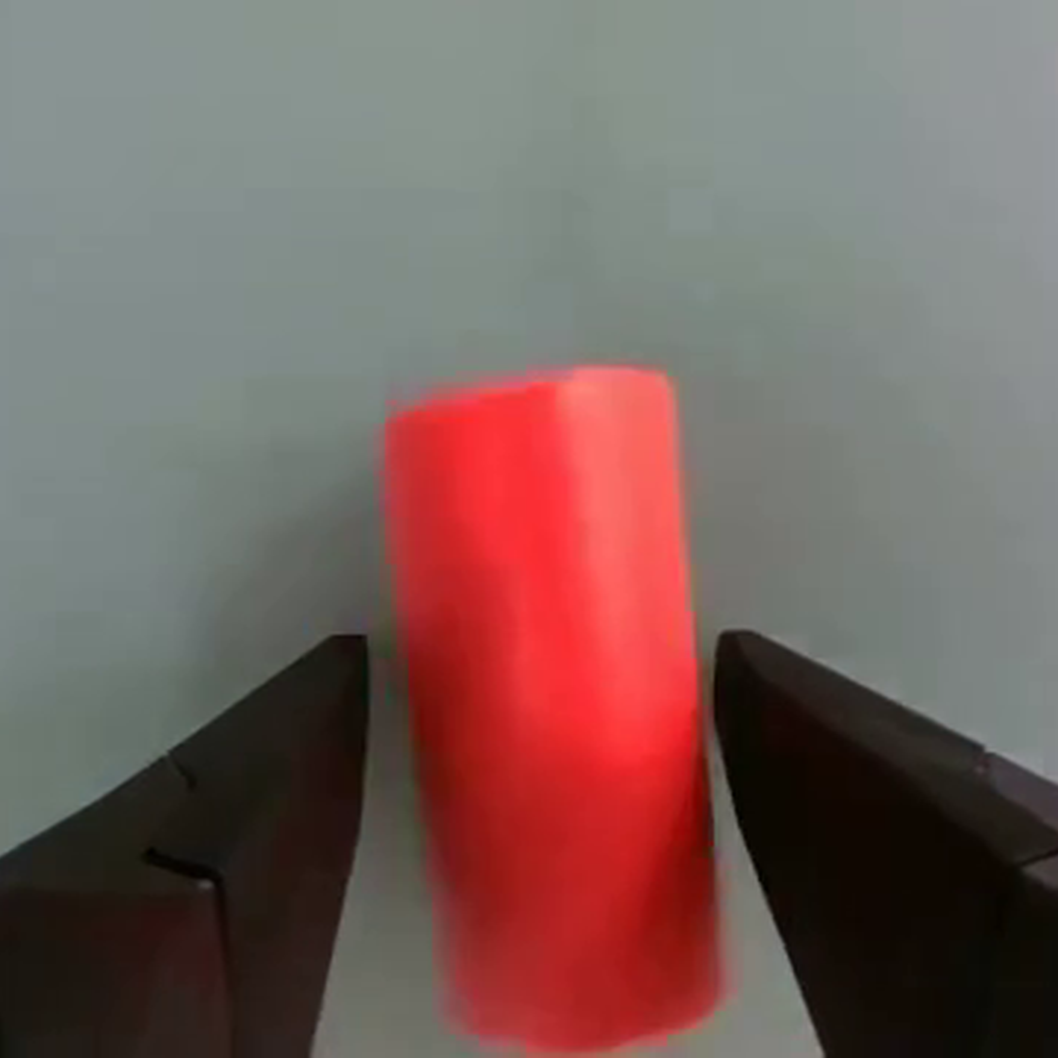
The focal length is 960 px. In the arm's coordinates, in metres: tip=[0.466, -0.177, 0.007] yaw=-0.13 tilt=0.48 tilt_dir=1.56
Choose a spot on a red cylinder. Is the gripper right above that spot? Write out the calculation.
Red cylinder: at (533, 465)
Where the gripper would land: (565, 683)
Offset right in the image ≈ -0.004 m
Offset up in the image ≈ 0.021 m
Image right, in the arm's axes = (cos(yaw), sin(yaw)) = (cos(-0.13), sin(-0.13)) = (0.992, -0.130)
Image up, in the arm's axes = (-sin(yaw), cos(yaw)) = (0.130, 0.992)
Move = offset right * image right + offset up * image up = -0.004 * (0.992, -0.130) + 0.021 * (0.130, 0.992) = (-0.001, 0.021) m
Target = tip + move = (0.466, -0.177) + (-0.001, 0.021) = (0.465, -0.156) m
Length of the move = sqrt((-0.001)^2 + 0.021^2) = 0.021 m
Lined up (within 0.02 m)? 0.021 >= 0.02, so no
